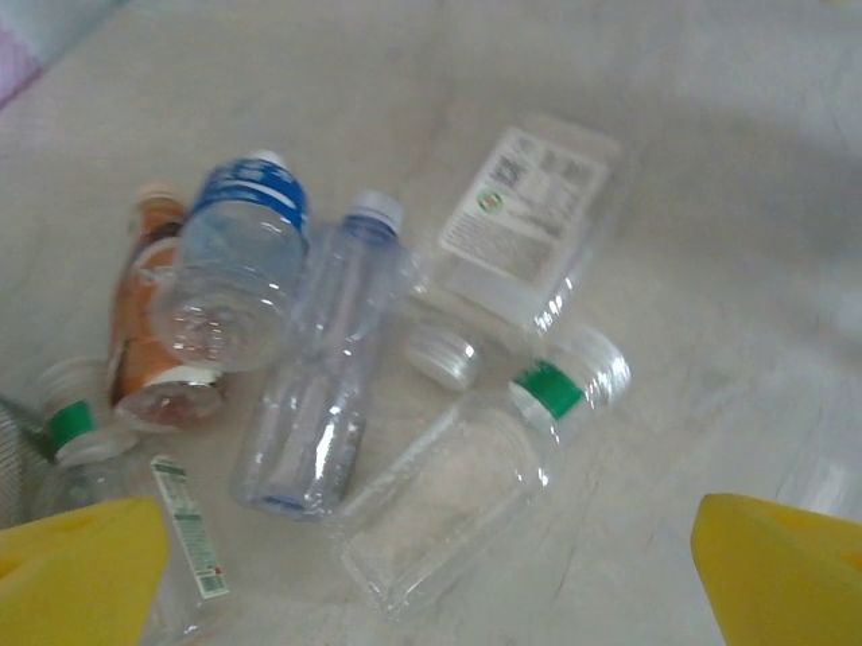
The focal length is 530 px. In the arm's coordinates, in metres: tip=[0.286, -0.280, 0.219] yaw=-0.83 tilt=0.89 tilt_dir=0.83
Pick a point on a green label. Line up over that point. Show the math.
Green label: at (546, 382)
Spot straight below the gripper: (468, 551)
Gap right in the image ~ 0.042 m
Gap up in the image ~ 0.071 m
Image right, in the arm's axes = (cos(yaw), sin(yaw)) = (cos(-0.83), sin(-0.83)) = (0.675, -0.738)
Image up, in the arm's axes = (-sin(yaw), cos(yaw)) = (0.738, 0.675)
Move = gap right * image right + gap up * image up = 0.042 * (0.675, -0.738) + 0.071 * (0.738, 0.675) = (0.081, 0.017) m
New position = tip + move = (0.286, -0.280) + (0.081, 0.017) = (0.367, -0.263) m
Distance to move = sqrt(0.081**2 + 0.017**2) = 0.083 m
Lined up before moving (within 0.02 m)? 0.083 >= 0.02, so no
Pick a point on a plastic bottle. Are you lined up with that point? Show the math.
Plastic bottle: at (414, 528)
Spot straight below the gripper: (468, 551)
Gap right in the image ~ -0.027 m
Gap up in the image ~ 0.012 m
Image right, in the arm's axes = (cos(yaw), sin(yaw)) = (cos(-0.83), sin(-0.83)) = (0.675, -0.738)
Image up, in the arm's axes = (-sin(yaw), cos(yaw)) = (0.738, 0.675)
Move = gap right * image right + gap up * image up = -0.027 * (0.675, -0.738) + 0.012 * (0.738, 0.675) = (-0.009, 0.028) m
New position = tip + move = (0.286, -0.280) + (-0.009, 0.028) = (0.277, -0.252) m
Distance to move = sqrt((-0.009)**2 + 0.028**2) = 0.029 m
Lined up (within 0.02 m)? 0.029 >= 0.02, so no
